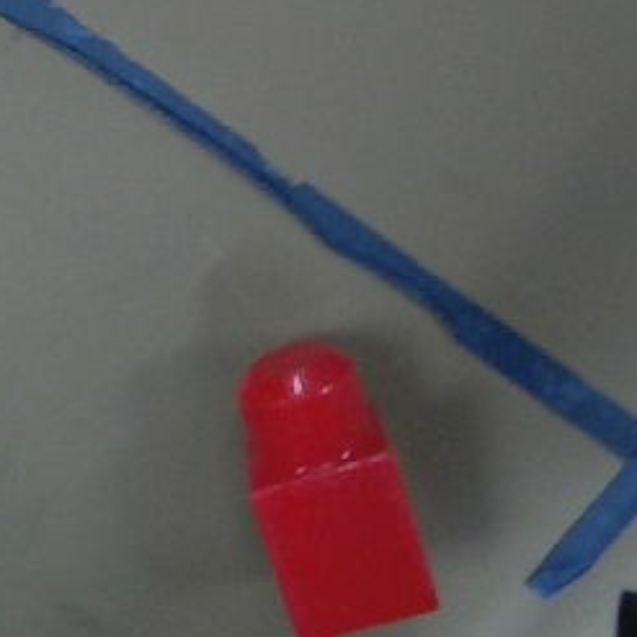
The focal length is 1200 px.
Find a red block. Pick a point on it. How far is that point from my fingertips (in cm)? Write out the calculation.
Where the fingertips would meet: at (243, 625), depth ≈ 16.0 cm
Red block: at (331, 496), depth ≈ 24.6 cm
Ahead = object depth - fingertip depth = 24.6 - 16.0 = 8.6 cm
Right of the fingertips ≈ 2.4 cm
Down from the fingertips ≈ 0.4 cm
Straight-line distance = √(ahead² + right² + down²) = √(8.6² + 2.4² + 0.4²) = 8.9 cm
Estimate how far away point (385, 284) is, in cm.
26.8
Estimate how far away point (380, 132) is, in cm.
26.1
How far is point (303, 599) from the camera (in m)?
0.251
